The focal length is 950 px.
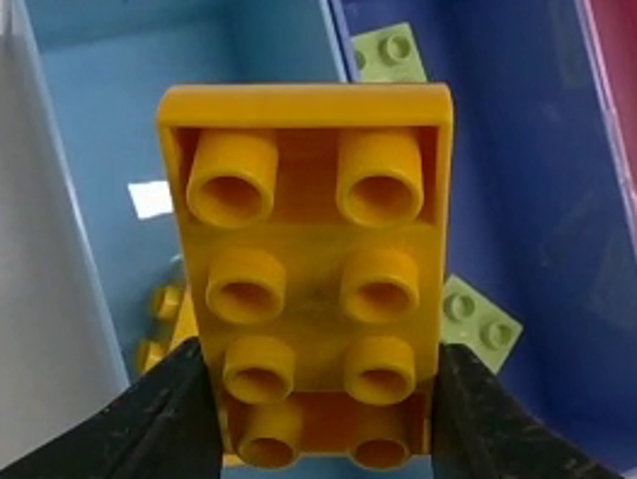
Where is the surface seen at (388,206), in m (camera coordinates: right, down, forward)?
(0.008, -0.004, 0.108)

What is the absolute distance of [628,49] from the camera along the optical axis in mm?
349

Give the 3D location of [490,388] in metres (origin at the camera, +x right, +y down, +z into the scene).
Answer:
(0.022, 0.019, 0.118)

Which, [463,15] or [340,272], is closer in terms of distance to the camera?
[340,272]

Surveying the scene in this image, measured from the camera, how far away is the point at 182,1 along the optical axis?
10.72 inches

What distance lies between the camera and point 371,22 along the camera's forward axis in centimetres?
31.8

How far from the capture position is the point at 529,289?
320mm

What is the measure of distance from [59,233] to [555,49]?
156 mm

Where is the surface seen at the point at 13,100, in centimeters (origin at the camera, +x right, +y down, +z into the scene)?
(-8.9, -4.1, 28.3)

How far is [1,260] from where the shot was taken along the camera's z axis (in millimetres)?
279

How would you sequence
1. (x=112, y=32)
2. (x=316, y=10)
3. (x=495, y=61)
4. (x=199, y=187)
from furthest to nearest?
(x=495, y=61), (x=112, y=32), (x=316, y=10), (x=199, y=187)

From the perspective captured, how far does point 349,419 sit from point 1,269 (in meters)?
0.176

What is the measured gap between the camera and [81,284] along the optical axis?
264mm

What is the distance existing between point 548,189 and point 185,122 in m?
0.210

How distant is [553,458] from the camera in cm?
9.3

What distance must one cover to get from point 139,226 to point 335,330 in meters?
0.176

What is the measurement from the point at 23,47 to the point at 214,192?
137 mm

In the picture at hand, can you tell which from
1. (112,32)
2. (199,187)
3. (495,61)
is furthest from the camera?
(495,61)

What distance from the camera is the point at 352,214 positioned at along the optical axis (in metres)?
0.105

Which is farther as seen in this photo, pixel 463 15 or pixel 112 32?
pixel 463 15

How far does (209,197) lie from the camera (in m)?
0.109

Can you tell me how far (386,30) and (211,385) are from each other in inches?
7.41
